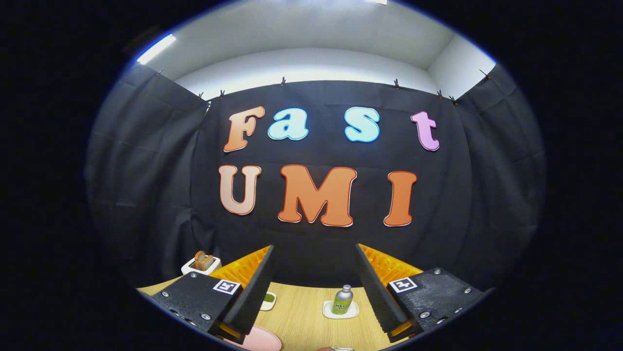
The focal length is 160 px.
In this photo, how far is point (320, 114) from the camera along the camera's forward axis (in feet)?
2.517

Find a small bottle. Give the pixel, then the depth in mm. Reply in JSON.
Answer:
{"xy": [342, 299], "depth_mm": 364}

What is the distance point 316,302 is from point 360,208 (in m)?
0.529

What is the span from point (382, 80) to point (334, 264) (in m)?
1.317

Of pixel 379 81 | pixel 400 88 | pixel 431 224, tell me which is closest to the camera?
pixel 431 224

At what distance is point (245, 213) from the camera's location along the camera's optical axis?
2.563ft

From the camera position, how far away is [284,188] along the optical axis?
76.0 cm

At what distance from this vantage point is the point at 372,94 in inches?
29.23

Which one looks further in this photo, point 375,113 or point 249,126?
point 249,126

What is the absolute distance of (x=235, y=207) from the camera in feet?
2.599

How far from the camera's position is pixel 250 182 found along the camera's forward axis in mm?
787

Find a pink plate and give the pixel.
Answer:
(263, 337)

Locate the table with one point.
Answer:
(302, 321)

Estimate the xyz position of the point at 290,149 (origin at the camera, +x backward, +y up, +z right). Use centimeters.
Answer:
(-77.0, 18.3, -12.6)

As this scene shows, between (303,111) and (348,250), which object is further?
(303,111)

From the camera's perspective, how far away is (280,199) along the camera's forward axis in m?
0.758

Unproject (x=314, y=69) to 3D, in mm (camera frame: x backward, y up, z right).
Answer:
(-890, 947, -11)

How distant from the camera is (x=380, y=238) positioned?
668 mm

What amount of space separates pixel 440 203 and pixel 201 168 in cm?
143.7

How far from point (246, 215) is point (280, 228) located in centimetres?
21.2
